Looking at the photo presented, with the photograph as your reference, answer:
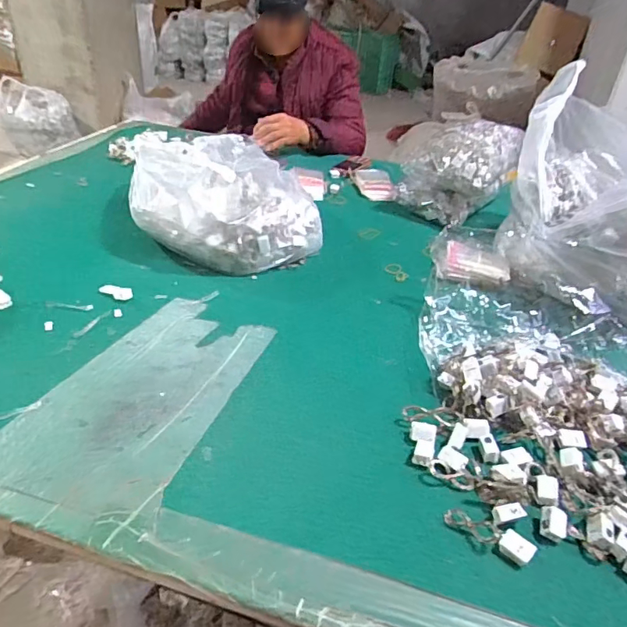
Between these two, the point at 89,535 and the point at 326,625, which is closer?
the point at 326,625

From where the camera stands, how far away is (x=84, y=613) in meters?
0.923

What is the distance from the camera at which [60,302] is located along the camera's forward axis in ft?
2.413

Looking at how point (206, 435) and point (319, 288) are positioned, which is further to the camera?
point (319, 288)

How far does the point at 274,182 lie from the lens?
87.7 cm

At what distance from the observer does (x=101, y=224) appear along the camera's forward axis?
95.3cm

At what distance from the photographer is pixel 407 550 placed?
18.01 inches

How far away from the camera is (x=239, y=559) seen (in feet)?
1.440

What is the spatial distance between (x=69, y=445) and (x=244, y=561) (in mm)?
230

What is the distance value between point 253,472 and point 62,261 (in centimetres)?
52.8

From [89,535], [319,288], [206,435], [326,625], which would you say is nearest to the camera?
[326,625]

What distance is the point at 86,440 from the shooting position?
53.7cm

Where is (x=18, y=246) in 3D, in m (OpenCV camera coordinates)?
(-0.501, -0.113, 0.856)

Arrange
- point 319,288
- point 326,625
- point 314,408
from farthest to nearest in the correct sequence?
point 319,288, point 314,408, point 326,625

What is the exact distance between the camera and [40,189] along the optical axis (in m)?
1.076

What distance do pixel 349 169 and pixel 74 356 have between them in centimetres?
84.6

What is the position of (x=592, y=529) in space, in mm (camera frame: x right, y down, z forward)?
(261, 202, 473)

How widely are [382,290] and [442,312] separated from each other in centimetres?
13.6

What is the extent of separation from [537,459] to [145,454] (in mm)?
422

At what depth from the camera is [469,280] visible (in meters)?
0.745

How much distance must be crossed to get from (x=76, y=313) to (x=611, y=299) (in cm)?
76.7

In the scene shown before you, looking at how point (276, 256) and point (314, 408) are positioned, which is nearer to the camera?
point (314, 408)

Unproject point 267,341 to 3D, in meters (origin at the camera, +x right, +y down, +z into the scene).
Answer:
(-0.063, 0.038, 0.692)
